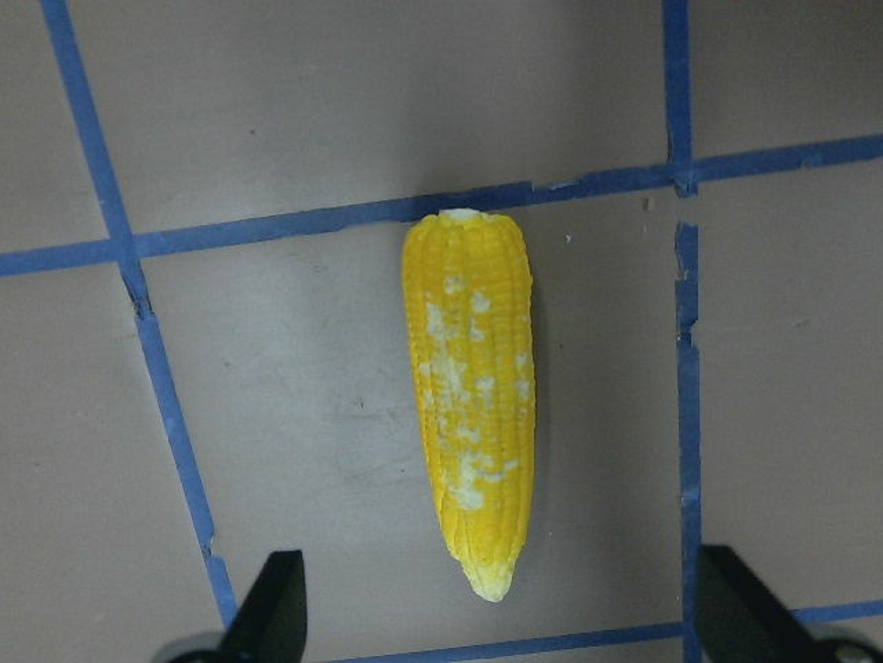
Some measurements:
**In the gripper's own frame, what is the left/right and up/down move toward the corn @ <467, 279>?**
0.005 meters left, then 0.069 meters up

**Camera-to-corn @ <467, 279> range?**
Approx. 0.228 meters

